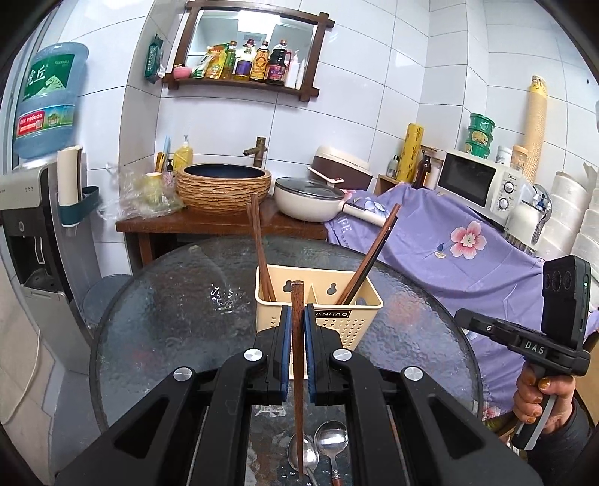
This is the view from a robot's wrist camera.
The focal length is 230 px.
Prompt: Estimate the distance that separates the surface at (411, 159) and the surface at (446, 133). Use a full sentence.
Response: In the real scene, the surface at (411, 159) and the surface at (446, 133) are separated by 28.0 centimetres, point to point.

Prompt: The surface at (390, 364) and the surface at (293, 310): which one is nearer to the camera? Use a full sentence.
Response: Of the surface at (293, 310) and the surface at (390, 364), the one nearer the lens is the surface at (293, 310).

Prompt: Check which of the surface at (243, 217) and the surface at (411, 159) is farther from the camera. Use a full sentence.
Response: Out of the surface at (243, 217) and the surface at (411, 159), the one further from the camera is the surface at (411, 159).

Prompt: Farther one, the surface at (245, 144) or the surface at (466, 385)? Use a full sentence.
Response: Comparing the surface at (245, 144) with the surface at (466, 385), the object at greater depth is the surface at (245, 144).

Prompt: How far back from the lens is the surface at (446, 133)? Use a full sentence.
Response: The camera's distance to the surface at (446, 133) comes out to 96.8 centimetres.

